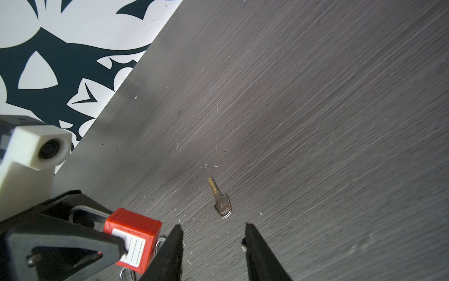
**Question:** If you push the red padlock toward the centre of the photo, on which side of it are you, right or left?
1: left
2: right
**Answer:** 1

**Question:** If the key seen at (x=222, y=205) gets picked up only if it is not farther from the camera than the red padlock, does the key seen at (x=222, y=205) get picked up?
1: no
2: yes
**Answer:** 1

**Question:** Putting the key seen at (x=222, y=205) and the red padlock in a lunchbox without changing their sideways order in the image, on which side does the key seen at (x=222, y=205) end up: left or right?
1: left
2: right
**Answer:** 2

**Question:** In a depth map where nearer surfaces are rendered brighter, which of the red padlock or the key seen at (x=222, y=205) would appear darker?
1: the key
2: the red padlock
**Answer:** 1

